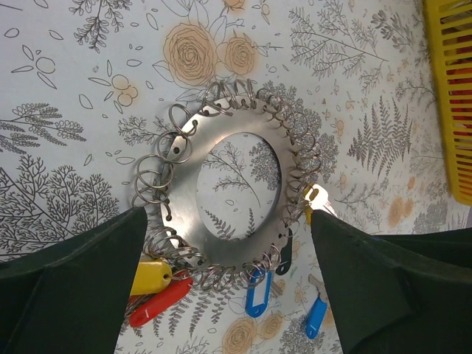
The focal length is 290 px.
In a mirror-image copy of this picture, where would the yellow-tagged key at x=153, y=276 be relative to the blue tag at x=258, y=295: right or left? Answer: Right.
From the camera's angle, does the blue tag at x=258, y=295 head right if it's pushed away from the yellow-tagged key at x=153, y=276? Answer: Yes.
